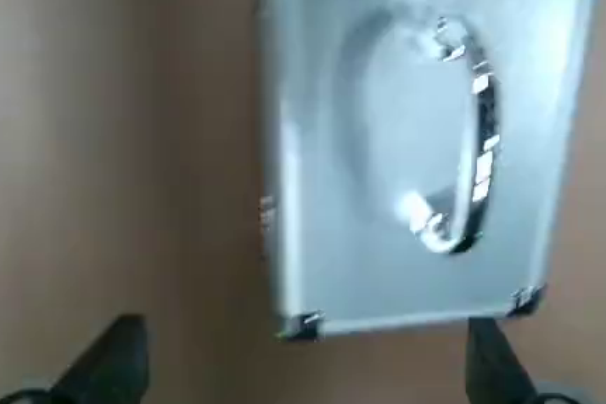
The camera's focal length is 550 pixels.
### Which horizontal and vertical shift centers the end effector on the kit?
2 in to the right, then 3 in up

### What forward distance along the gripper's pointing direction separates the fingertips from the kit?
Approx. 4 in

